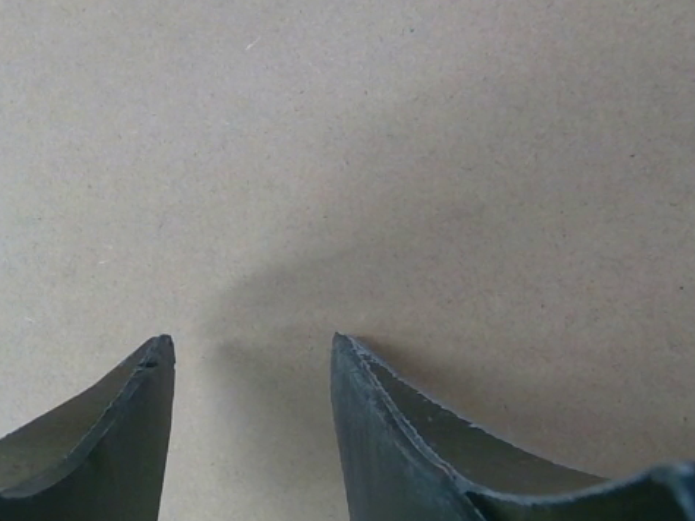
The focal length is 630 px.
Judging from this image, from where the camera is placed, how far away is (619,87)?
13.7 cm

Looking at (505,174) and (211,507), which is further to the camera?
(211,507)

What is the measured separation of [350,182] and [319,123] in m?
0.016

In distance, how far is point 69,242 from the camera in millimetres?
171

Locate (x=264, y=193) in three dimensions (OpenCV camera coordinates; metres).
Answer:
(-0.021, -0.017, 0.156)

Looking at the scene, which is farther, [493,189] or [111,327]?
[111,327]

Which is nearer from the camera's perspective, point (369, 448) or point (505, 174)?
point (369, 448)

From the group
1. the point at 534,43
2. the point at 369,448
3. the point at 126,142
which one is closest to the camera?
the point at 369,448

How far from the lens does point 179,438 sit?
170mm

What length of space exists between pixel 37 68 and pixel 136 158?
4.1 cm

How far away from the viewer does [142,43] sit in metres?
0.160

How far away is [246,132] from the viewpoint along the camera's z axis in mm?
156

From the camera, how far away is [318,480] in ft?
0.530

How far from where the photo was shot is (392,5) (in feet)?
0.475

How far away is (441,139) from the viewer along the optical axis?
14.5cm

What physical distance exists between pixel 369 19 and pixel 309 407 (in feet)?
0.308

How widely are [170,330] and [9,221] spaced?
0.060 metres

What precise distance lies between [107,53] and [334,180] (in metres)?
0.071

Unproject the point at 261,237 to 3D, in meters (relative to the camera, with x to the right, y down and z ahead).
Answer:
(-0.022, -0.006, 0.158)

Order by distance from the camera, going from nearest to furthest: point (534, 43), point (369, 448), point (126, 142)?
point (369, 448), point (534, 43), point (126, 142)

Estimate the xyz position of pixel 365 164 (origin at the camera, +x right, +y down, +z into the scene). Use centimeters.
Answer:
(0.4, -2.2, 15.0)

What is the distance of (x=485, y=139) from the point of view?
143 mm

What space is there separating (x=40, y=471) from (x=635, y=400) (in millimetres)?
121
